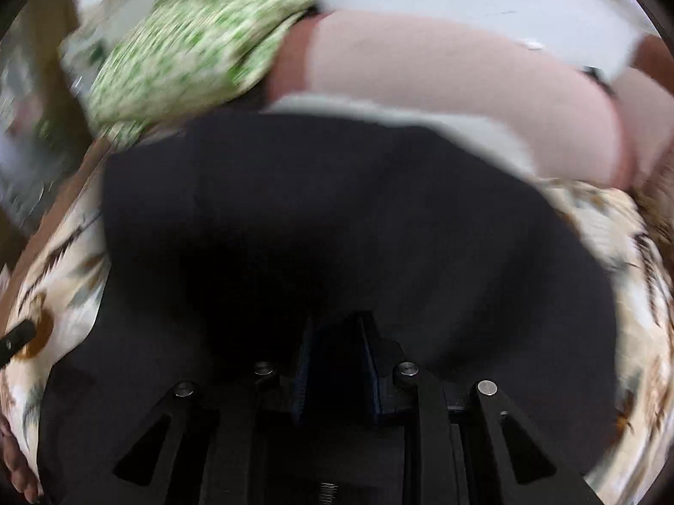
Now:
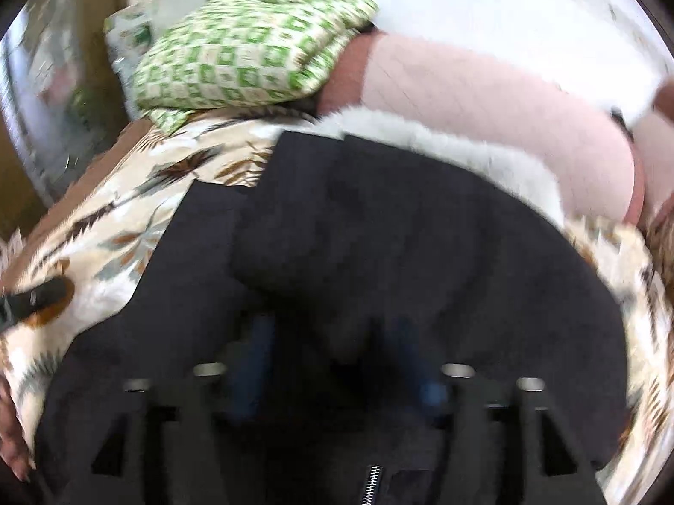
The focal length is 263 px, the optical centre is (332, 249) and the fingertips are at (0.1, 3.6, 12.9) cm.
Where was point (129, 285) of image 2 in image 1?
[95, 308]
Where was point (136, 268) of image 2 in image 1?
[102, 291]
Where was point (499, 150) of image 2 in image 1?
[461, 119]
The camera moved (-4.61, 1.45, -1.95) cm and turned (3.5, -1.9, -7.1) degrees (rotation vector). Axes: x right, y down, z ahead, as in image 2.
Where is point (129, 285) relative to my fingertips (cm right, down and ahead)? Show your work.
Match in image 1: (95, 308)
Lens distortion: too large to triangulate
Estimated depth ≈ 22.4 cm
Right of the camera ≈ -22.4 cm
Down from the camera ≈ 4.0 cm
Offset = (right, down, depth) - fingertips = (-22.4, 4.0, 22.4) - (0.1, 3.6, 12.9) = (-22.5, 0.4, 9.5) cm
Is that point where the fingertips would close? no
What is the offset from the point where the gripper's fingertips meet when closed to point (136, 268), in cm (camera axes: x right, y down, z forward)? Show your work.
Match in image 1: (102, 291)
Lens distortion: too large to triangulate
Estimated depth ≈ 24.1 cm
Right of the camera ≈ -22.6 cm
Down from the camera ≈ 2.3 cm
Offset = (right, down, depth) - fingertips = (-22.6, 2.3, 24.1) - (0.1, 3.6, 12.9) = (-22.7, -1.3, 11.2) cm
Is that point where the fingertips would close? no
